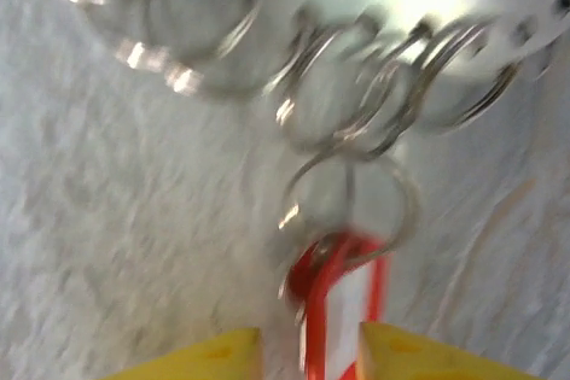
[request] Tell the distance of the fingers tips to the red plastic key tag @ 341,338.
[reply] 1.5 cm
